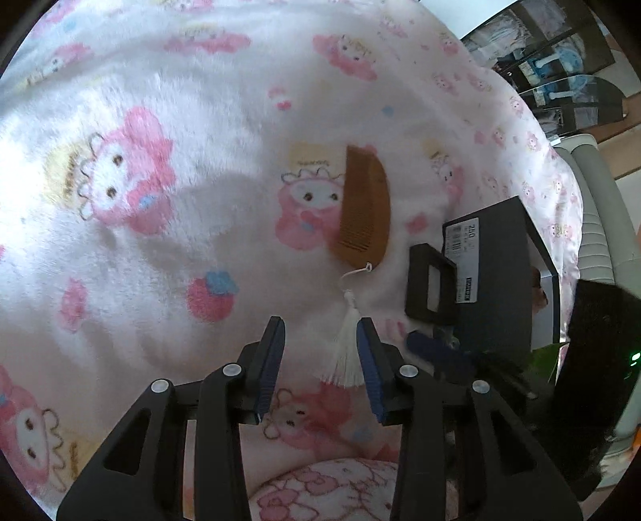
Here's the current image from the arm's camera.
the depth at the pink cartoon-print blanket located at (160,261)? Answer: 119mm
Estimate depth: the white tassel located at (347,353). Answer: 162mm
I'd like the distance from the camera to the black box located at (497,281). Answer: 193mm
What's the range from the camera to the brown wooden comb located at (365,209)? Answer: 198mm
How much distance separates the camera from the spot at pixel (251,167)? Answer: 156mm
